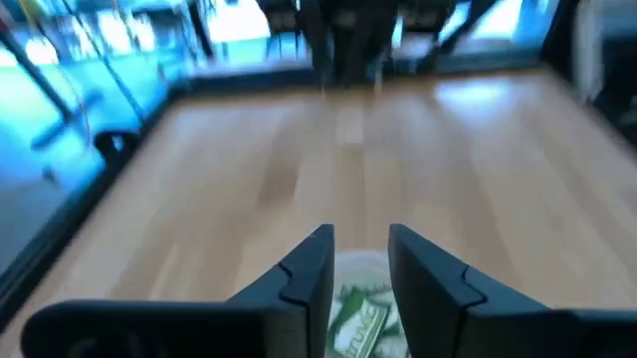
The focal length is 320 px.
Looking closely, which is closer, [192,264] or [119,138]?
[192,264]

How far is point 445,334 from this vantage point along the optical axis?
0.063m

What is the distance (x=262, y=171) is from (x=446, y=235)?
0.259 m

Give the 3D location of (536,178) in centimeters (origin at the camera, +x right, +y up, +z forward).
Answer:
(25.9, 0.5, 38.4)

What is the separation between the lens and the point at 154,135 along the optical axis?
57.3cm

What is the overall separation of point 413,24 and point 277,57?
429 mm

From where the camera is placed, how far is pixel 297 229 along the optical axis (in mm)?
378

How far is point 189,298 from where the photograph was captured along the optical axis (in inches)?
12.99

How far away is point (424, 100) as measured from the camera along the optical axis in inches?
21.10

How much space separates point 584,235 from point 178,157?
53.9 centimetres

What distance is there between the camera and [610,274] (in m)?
0.290

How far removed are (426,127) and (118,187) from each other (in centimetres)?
47.0

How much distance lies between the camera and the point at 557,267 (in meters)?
0.302

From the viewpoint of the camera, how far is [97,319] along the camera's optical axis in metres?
0.035

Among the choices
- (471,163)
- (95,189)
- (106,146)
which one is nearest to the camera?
(471,163)

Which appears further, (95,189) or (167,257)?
(95,189)

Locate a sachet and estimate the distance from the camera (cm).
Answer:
(360,320), 25.1 cm

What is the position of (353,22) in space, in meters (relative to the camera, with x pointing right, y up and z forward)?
(0.031, 0.152, 0.304)
